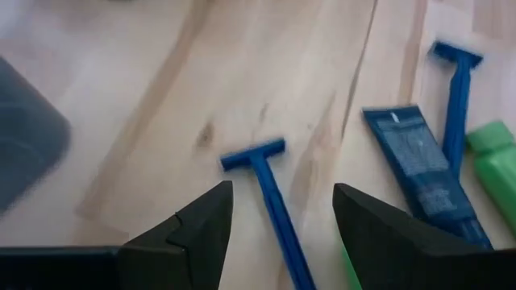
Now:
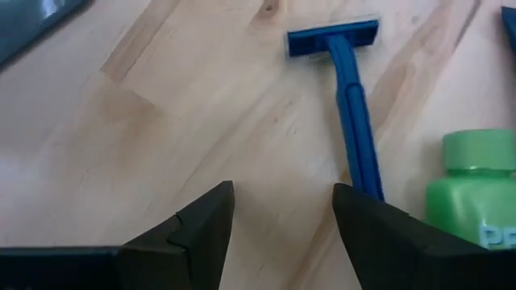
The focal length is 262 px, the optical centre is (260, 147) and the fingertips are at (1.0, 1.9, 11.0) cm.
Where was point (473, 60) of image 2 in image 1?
[355, 146]
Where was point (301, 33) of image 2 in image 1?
[230, 158]
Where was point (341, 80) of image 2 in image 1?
[263, 188]
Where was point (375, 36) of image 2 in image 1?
[284, 148]
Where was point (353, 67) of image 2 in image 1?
[270, 178]
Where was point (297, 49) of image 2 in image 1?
[229, 167]
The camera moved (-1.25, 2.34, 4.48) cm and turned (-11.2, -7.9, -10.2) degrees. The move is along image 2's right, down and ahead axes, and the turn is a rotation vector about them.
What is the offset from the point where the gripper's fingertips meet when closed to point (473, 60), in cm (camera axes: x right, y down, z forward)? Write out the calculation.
In image 1: (355, 146)
Lens distortion: small
Without the rotation = (355, 146) rotated by (11.2, 7.9, 10.2) degrees = (403, 114)
Disparity in x = 403 - 473 = -70 px
Pixels from centre = 403 - 260 = 143 px
Depth = (focal length * move right - pixels from centre * move ahead) / disparity = (262 * (-1.25) - 143 * 4.48) / (-70) = (-327.5 - 640.64) / (-70) = -968.14 / (-70) = 13.8 cm
Right of the camera ~ 11.4 cm
Down from the camera ~ -4.7 cm
Offset = (right, down, depth) - fingertips = (11.4, -4.7, 13.8) - (1.0, 1.9, 11.0) = (10.4, -6.6, 2.8) cm
Would closing now pinch that exact spot? no
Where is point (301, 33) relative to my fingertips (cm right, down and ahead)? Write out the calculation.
In image 1: (230, 158)
Lens distortion: small
Without the rotation = (230, 158) rotated by (11.2, 7.9, 10.2) degrees = (269, 104)
Disparity in y = 104 - 33 = 71 px
Pixels from centre = 104 - 147 = -43 px
Depth = (focal length * move down - pixels from centre * move ahead) / disparity = (262 * 2.34 - (-43) * 4.48) / 71 = (613.08 - (-192.64)) / 71 = 805.72 / 71 = 11.3 cm
Right of the camera = (x - centre x) * depth / focal length = (301 - 260) * 11.3 / 262 = 1.8 cm
Down from the camera = (y - centre y) * depth / focal length = (33 - 147) * 11.3 / 262 = -4.9 cm
Offset = (right, down, depth) - fingertips = (1.8, -4.9, 11.3) - (1.0, 1.9, 11.0) = (0.8, -6.8, 0.3) cm
Would closing now pinch that exact spot? no
